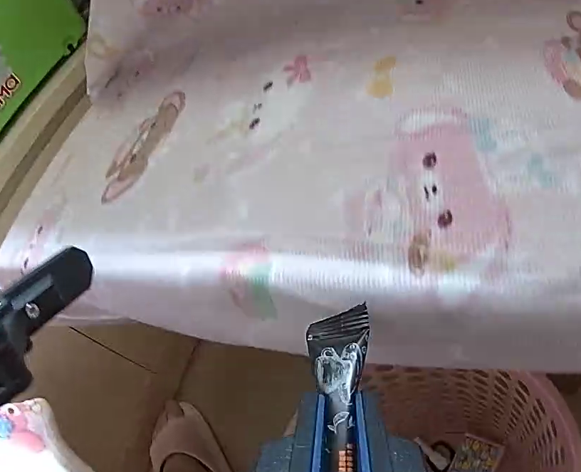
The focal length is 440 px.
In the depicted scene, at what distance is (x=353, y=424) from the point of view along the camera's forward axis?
10.2 centimetres

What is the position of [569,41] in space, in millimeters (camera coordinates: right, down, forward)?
(130, -100, 165)

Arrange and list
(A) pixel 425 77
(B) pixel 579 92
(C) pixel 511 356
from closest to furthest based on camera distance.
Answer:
(C) pixel 511 356 < (B) pixel 579 92 < (A) pixel 425 77

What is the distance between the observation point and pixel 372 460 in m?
0.082

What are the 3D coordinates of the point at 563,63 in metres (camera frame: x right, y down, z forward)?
(0.119, -0.083, 0.158)

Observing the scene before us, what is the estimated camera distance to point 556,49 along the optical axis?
0.542ft

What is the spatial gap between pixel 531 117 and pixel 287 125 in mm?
112

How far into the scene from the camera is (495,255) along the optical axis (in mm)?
123

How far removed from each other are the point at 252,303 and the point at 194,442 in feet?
1.574

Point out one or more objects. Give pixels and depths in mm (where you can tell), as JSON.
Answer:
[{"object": "pink mesh waste basket", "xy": [539, 416]}, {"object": "long black sachet wrapper", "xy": [339, 374], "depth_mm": 118}]

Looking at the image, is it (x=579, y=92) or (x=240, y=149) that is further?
(x=240, y=149)

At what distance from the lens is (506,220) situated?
12.8 centimetres

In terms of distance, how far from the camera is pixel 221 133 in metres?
0.232

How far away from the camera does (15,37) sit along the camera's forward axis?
439 mm

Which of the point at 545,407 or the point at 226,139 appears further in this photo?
the point at 545,407

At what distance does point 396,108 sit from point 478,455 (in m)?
0.414

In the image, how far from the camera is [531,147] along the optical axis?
0.459 ft

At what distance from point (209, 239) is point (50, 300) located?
0.235 ft
